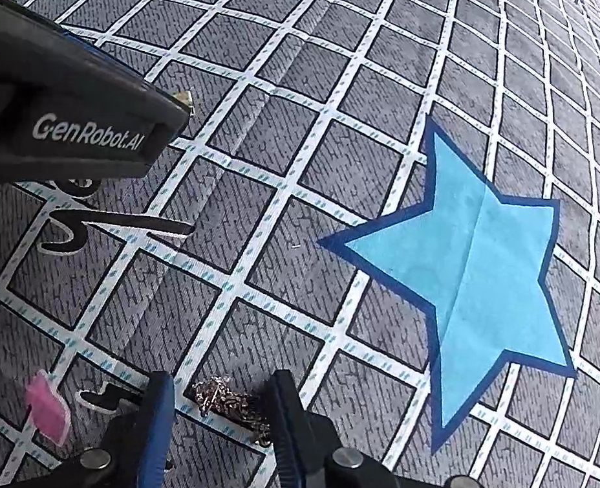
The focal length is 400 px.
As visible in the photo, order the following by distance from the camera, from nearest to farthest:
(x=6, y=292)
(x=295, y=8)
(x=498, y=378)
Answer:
1. (x=6, y=292)
2. (x=498, y=378)
3. (x=295, y=8)

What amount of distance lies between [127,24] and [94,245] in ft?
0.412

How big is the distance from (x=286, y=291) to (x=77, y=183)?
0.303 feet

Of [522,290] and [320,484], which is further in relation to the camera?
[522,290]

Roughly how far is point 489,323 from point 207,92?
15.4cm

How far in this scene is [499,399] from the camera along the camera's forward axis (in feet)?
0.460

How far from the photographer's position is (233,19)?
184 mm

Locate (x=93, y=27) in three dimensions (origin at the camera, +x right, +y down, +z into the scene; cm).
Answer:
(-10.2, -12.0, 16.9)

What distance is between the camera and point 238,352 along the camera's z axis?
0.129 metres

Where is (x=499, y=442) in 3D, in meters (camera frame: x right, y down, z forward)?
(0.086, 0.076, 0.134)

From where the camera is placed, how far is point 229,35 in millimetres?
178

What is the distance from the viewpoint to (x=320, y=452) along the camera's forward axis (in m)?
0.080

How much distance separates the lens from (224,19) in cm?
18.3

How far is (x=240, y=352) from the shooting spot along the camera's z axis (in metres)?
0.129

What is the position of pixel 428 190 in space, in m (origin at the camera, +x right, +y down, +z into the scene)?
(0.056, -0.023, 0.165)

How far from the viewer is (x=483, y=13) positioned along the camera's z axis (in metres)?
0.233

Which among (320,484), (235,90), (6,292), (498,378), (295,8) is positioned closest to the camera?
(320,484)

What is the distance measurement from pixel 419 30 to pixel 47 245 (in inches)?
8.94

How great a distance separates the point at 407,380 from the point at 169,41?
0.184 meters

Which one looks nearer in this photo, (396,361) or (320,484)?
(320,484)

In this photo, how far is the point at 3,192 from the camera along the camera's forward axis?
13.2cm

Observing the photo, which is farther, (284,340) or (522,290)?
(522,290)
